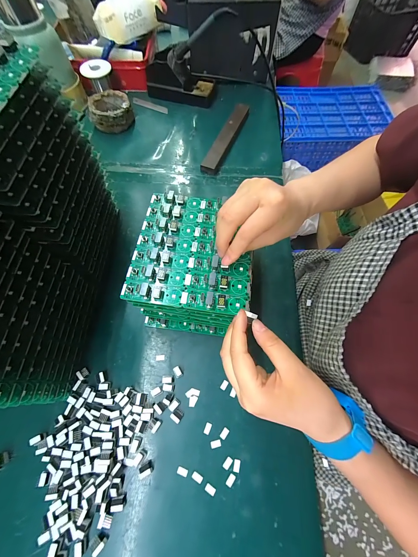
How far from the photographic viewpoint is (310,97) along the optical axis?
104.8 centimetres

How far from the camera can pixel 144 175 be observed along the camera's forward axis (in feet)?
1.439

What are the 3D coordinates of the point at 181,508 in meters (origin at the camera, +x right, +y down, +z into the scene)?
(-0.029, 0.246, 0.240)

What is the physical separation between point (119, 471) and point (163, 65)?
0.710 metres

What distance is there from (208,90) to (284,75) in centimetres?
93.3

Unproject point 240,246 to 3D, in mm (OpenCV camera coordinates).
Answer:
(31, -32, 223)

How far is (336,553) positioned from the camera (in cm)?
70.6

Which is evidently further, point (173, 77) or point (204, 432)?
point (173, 77)

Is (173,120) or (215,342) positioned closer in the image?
(215,342)

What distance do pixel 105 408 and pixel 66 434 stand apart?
48mm

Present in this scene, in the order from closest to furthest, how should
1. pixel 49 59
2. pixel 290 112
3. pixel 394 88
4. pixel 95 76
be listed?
pixel 49 59 < pixel 95 76 < pixel 290 112 < pixel 394 88

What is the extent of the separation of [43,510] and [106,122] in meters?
0.610

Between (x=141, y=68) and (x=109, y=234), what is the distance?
42.0 cm

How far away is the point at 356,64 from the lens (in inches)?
70.10

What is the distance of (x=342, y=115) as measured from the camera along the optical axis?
3.337ft

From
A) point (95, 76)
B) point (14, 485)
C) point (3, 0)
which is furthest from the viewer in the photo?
point (95, 76)

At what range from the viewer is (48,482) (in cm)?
24.6

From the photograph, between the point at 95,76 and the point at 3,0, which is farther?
the point at 95,76

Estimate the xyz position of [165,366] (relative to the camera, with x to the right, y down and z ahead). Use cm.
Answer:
(-5.8, 11.8, 30.1)

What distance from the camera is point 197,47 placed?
488 mm

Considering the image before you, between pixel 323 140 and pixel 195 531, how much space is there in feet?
4.029

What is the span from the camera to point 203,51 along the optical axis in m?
0.492

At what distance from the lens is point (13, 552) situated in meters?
0.229
